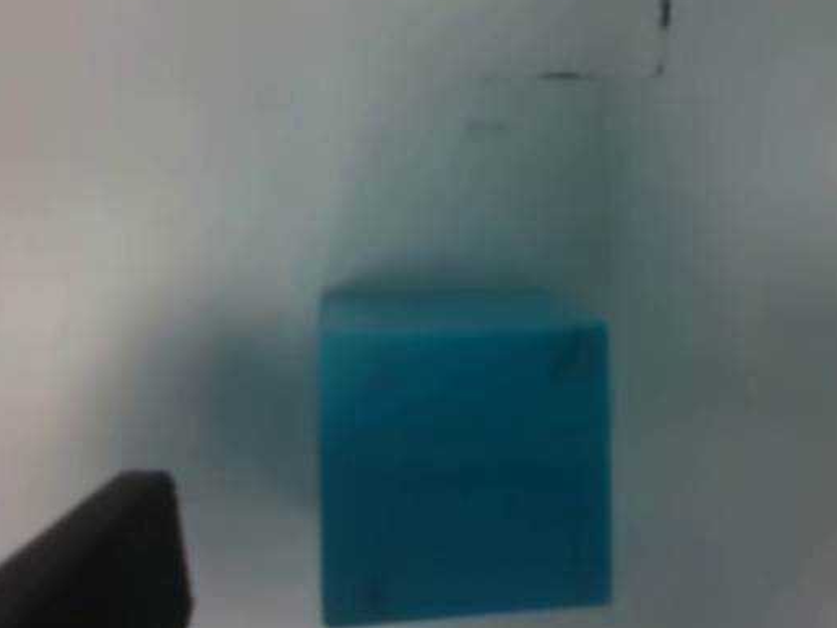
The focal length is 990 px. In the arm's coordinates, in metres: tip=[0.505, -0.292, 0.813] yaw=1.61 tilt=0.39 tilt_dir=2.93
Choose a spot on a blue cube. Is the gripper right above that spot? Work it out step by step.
Blue cube: pixel (463, 455)
Going straight down, the gripper lands at: (501, 494)
Offset right in the image ≈ -0.006 m
Offset up in the image ≈ 0.005 m
Image right, in the arm's axes = (cos(yaw), sin(yaw)) = (cos(1.61), sin(1.61)) = (-0.039, 0.999)
Image up, in the arm's axes = (-sin(yaw), cos(yaw)) = (-0.999, -0.039)
Move = offset right × image right + offset up × image up = -0.006 × (-0.039, 0.999) + 0.005 × (-0.999, -0.039) = (-0.005, -0.006) m
New position = tip + move = (0.505, -0.292) + (-0.005, -0.006) = (0.500, -0.298) m
Distance to move = √((-0.005)² + (-0.006)²) = 0.008 m
Lined up (within 0.02 m)? 0.008 < 0.02, so yes
